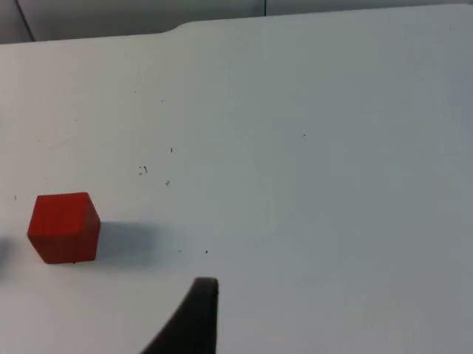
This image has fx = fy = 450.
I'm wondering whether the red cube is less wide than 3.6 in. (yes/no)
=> yes
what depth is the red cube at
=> 16.6 in
